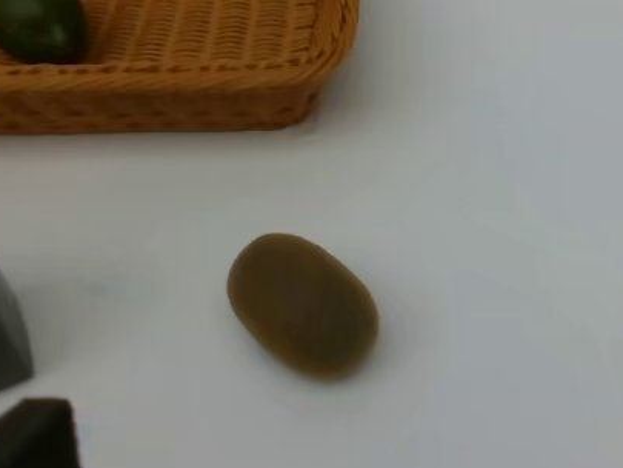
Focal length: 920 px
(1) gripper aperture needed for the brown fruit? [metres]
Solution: ~0.052 metres
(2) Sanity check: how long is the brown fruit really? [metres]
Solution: ~0.081 metres
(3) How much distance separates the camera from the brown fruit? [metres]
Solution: ~0.428 metres
